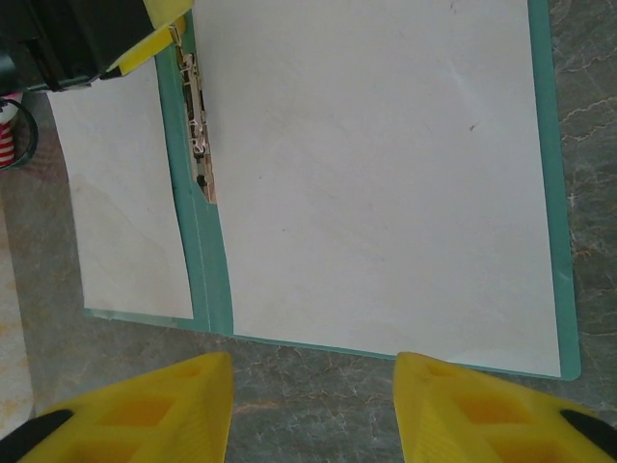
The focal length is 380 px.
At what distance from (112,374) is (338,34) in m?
0.445

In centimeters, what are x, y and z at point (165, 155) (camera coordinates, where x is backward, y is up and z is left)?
(-32.4, 6.3, 12.7)

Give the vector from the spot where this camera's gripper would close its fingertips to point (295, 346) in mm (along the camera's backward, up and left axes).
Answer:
(-171, -48, 12)

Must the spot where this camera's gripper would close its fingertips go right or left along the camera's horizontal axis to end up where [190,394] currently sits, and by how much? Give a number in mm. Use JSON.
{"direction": "left", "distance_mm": 23}

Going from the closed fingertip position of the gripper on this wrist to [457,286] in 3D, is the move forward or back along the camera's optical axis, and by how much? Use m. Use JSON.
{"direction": "forward", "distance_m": 0.099}

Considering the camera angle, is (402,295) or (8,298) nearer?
(402,295)

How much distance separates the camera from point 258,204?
26.6cm

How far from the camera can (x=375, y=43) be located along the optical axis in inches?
7.95

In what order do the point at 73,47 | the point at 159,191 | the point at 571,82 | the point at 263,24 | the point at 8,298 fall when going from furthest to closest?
the point at 8,298
the point at 159,191
the point at 263,24
the point at 73,47
the point at 571,82

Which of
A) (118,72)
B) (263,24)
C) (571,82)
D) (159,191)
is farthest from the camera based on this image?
(159,191)

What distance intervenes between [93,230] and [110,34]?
0.294m

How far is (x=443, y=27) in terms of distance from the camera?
0.181 meters

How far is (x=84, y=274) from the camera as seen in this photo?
45.2 cm

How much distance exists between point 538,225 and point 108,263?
1.338 ft

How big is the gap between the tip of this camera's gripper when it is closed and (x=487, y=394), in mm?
40

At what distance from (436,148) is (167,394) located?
0.545 ft

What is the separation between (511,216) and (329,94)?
4.76 inches

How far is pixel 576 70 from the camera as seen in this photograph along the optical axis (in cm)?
15.3

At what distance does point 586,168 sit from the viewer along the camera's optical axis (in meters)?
0.155

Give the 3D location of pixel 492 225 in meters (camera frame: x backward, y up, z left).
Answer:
(-0.179, 0.001, -0.086)

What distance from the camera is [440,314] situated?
0.654ft

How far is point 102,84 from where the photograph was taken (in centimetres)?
37.3

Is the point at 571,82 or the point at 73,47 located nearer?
the point at 571,82

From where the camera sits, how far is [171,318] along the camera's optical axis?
0.349 metres

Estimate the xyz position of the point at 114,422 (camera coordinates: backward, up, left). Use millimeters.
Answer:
(-65, -34, 34)

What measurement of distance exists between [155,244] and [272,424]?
7.42 inches

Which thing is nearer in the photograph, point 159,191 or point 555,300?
point 555,300
